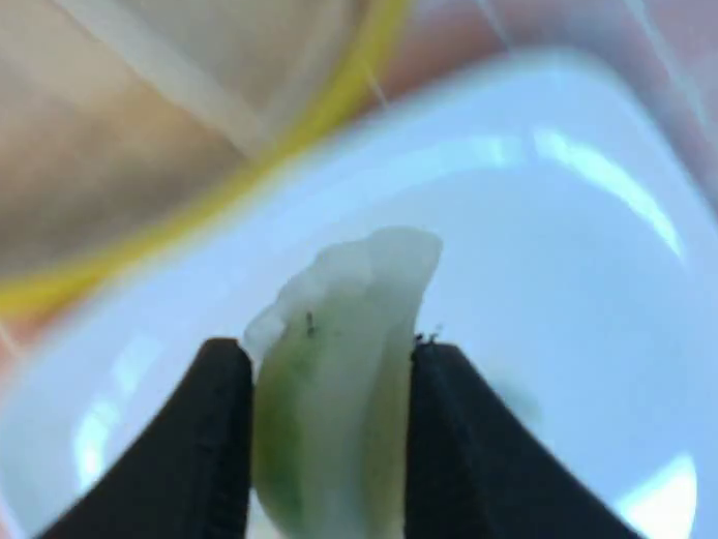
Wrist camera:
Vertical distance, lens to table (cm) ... 30.5
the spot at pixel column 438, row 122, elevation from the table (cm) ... 2.0
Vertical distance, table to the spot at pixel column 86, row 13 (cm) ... 2.9
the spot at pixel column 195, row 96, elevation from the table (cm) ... 3.1
